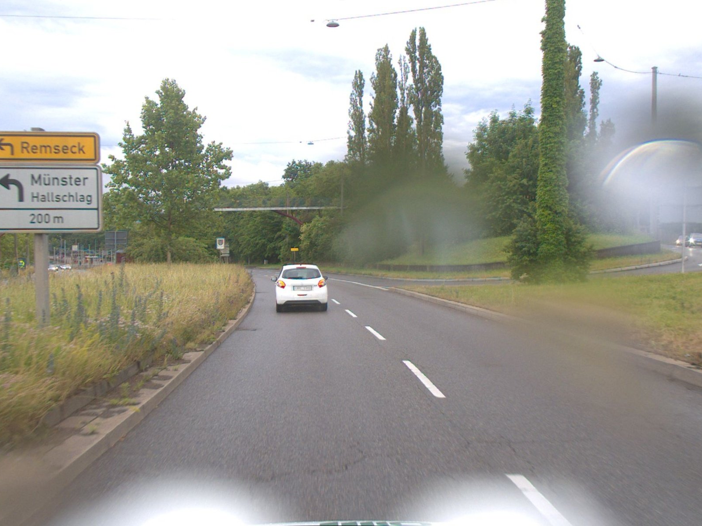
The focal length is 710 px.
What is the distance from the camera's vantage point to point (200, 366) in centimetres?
1077

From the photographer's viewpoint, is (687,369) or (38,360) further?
(687,369)

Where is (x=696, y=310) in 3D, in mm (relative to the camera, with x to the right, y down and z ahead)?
(7781, 1024, 16122)

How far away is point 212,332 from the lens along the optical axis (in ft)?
46.0

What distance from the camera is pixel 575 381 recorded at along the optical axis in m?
9.26

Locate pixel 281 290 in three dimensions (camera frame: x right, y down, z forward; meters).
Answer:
(-2.14, 0.80, 21.87)

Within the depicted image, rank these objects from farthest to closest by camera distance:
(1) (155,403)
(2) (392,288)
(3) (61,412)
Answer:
1. (2) (392,288)
2. (1) (155,403)
3. (3) (61,412)

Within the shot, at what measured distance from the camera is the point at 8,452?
4961 mm

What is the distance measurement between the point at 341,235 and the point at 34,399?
71095mm

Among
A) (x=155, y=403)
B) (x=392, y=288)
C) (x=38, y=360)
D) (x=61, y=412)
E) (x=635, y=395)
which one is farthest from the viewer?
(x=392, y=288)

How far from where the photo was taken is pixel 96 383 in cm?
745

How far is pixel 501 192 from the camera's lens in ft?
169

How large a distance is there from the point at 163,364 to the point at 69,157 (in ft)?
10.7

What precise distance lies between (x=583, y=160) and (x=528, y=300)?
116 feet

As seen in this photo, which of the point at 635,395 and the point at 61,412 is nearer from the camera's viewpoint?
the point at 61,412

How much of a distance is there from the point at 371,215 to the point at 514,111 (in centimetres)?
1637

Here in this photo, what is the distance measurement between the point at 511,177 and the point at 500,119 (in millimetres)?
8483

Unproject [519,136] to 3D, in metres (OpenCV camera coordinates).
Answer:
(13.38, -9.55, 56.38)

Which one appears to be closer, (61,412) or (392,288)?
(61,412)

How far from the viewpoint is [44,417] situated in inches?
217

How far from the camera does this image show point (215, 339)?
522 inches

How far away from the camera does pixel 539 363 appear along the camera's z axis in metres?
10.6

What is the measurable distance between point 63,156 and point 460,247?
45.0m
